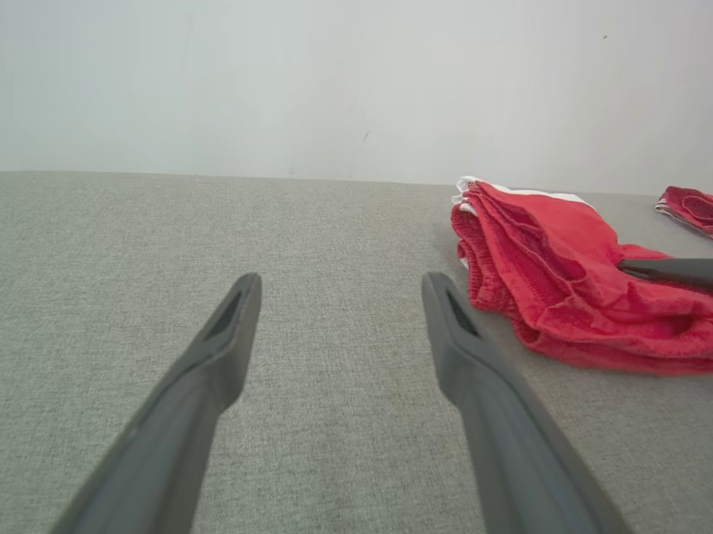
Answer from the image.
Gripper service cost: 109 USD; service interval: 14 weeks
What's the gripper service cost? The gripper service costs 109 USD.
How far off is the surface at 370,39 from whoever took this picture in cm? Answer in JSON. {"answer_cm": 53.6}
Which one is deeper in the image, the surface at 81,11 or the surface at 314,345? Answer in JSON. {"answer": "surface at 81,11"}
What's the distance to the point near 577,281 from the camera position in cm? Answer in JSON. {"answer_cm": 22.7}
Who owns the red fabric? I can't tell from the photo who owns it.
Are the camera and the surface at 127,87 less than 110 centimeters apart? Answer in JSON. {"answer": true}
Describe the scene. A crumpled red fabric item with white edging lies on a grey textured surface, with a dark tool-like tip touching it from the right. Another piece of red fabric is partly visible at the right edge, and a plain pale wall is behind. Two grey gripper fingers reach in from the bottom.
